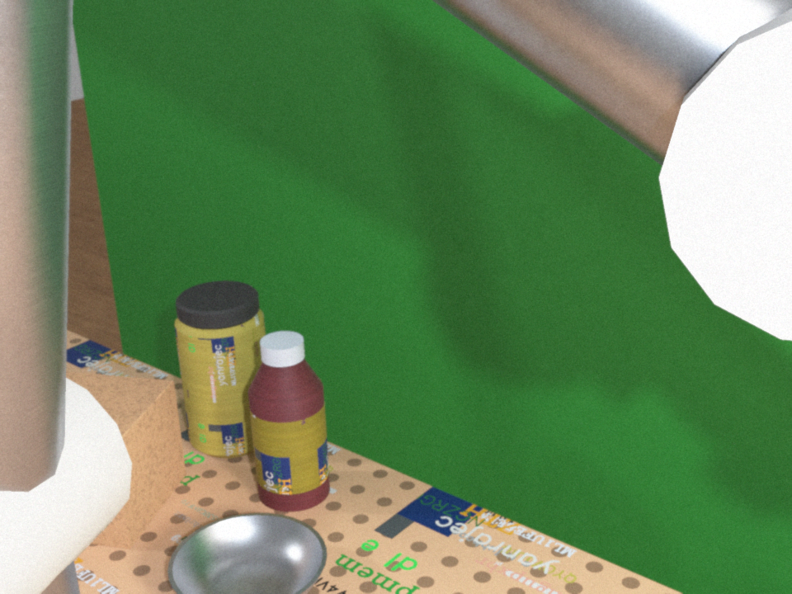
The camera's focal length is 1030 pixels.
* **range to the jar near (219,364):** 77.1 centimeters
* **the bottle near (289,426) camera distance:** 71.4 centimeters
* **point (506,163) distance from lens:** 80.4 centimeters
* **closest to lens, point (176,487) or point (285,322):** point (176,487)
